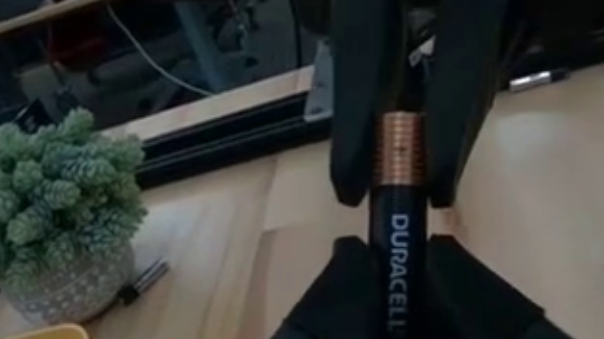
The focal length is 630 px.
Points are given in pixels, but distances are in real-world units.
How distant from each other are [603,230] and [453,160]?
282mm

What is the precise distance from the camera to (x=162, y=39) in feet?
9.840

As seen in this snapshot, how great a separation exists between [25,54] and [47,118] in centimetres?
129.0

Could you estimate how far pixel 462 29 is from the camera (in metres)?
0.111

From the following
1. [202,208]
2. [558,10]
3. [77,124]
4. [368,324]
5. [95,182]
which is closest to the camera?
[368,324]

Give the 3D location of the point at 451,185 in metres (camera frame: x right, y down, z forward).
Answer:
(0.026, 0.003, 0.107)

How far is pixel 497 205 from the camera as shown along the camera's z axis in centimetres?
39.7

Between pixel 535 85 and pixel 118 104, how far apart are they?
295.6cm

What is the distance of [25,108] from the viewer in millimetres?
2337

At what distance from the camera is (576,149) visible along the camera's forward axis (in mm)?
415

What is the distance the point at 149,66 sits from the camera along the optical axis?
3.322 m

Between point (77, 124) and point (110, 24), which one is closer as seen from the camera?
point (77, 124)

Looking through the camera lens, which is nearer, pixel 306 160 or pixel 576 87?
pixel 576 87

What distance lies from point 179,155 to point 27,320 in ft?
0.695

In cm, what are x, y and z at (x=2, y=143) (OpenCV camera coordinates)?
(-19.7, -1.7, 41.4)

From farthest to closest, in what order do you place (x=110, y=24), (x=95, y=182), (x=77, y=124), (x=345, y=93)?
(x=110, y=24) → (x=77, y=124) → (x=95, y=182) → (x=345, y=93)

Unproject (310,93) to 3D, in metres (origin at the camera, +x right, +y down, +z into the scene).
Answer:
(0.008, -0.072, 0.593)

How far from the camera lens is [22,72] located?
347.4cm

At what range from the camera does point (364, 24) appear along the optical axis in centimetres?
11.6

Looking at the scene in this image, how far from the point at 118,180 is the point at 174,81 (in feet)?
9.239

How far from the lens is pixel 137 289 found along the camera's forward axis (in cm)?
45.6

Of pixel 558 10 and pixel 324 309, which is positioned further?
pixel 558 10

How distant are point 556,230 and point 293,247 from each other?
17.6 centimetres
